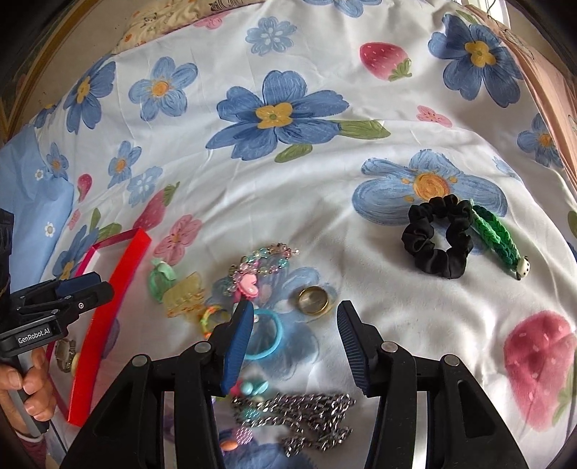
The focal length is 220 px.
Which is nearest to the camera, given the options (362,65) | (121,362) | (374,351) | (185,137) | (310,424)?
(374,351)

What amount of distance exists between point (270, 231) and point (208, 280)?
0.08 meters

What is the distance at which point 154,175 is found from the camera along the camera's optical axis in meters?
0.39

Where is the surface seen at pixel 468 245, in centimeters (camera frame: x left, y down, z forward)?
(-13.0, -0.1, 12.7)

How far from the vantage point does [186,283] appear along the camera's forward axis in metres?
0.17

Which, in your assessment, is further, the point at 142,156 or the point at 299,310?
the point at 142,156

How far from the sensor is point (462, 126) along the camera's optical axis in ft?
0.97

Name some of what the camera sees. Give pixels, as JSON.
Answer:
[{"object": "gold ring", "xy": [312, 301]}]

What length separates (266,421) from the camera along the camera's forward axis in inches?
4.25

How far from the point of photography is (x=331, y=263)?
0.17 m

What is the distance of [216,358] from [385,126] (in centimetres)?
37.5

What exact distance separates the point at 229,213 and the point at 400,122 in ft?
1.03

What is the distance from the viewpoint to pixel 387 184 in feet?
0.69

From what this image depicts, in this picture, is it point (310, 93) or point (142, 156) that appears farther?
point (142, 156)

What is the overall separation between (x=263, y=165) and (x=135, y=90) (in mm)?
433

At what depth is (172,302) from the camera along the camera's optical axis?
6.43 inches

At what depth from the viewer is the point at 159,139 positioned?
0.42 metres

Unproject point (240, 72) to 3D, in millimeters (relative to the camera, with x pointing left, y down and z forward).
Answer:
(113, -379, 360)
